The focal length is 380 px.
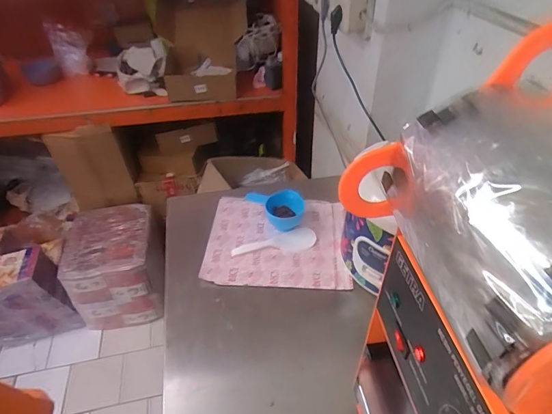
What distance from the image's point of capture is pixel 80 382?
5.136 ft

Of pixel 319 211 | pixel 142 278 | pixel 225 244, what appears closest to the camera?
pixel 225 244

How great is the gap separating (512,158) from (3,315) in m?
1.945

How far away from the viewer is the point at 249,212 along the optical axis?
944mm

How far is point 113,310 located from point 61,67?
1.523 m

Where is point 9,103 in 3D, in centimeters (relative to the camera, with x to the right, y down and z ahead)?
(-124.2, -48.3, 178.8)

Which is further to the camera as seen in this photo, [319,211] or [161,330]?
[161,330]

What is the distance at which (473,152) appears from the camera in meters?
0.186

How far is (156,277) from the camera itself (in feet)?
5.368

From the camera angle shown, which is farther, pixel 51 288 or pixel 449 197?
pixel 51 288

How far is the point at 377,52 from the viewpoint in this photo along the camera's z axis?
932mm

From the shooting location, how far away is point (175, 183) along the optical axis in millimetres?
1837

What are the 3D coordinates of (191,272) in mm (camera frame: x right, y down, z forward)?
(-173, 135, 784)

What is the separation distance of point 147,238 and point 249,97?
2.456 ft

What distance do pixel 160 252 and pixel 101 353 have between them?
0.502 m

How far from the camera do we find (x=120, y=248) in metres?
1.621

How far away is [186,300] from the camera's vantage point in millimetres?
755

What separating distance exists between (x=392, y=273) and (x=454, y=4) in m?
0.744

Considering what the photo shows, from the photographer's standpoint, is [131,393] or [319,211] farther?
[131,393]

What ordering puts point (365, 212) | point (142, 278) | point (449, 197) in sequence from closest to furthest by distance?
point (449, 197)
point (365, 212)
point (142, 278)

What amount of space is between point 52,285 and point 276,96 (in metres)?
1.193

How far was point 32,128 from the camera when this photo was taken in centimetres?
176.0

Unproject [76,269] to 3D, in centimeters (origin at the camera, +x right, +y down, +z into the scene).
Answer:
(-80.0, 25.1, 154.0)
